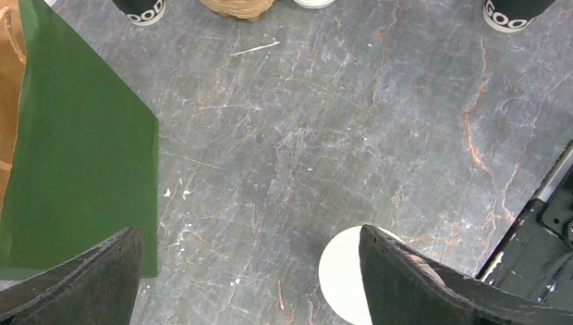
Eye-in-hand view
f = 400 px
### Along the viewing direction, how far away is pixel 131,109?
~443 millimeters

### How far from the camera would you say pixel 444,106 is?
~524 millimeters

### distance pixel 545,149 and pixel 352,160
~228 millimeters

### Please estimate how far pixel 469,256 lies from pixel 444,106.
~186 millimeters

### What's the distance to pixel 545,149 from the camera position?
~502 millimeters

